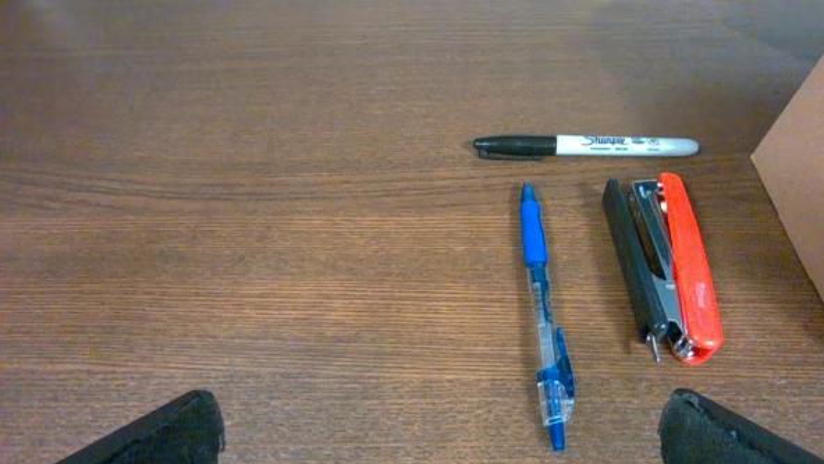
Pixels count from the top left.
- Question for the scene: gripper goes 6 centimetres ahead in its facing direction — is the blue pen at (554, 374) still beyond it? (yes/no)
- Yes
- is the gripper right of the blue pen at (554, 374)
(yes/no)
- No
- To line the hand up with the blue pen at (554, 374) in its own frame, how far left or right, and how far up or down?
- Right by 4.8 centimetres, down by 6.4 centimetres
